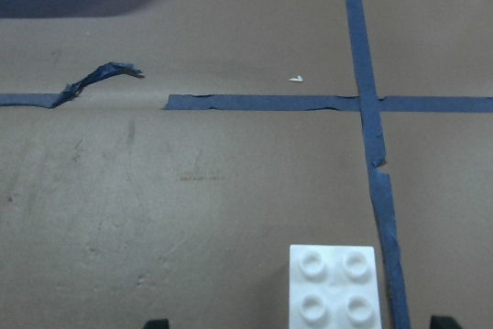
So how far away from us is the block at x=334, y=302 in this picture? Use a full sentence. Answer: The range from the camera to the block at x=334, y=302 is 5.9 inches.
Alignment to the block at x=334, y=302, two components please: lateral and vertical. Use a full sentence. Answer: To face the block at x=334, y=302 head-on, the hand should translate 0.5 inches right and 0.6 inches up.
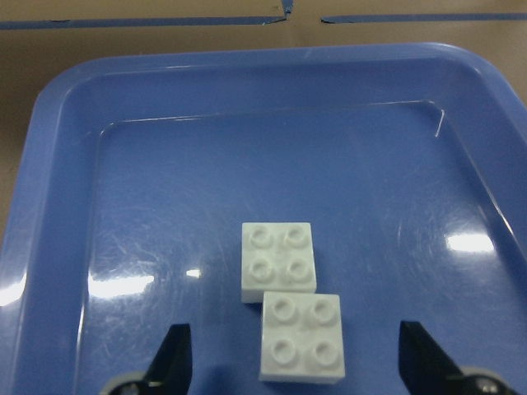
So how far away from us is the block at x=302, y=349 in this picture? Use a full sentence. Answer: The range from the camera to the block at x=302, y=349 is 5.9 inches.
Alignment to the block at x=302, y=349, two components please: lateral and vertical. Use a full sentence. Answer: To face the block at x=302, y=349 head-on, the hand should translate 0.1 inches right and 0.0 inches down.
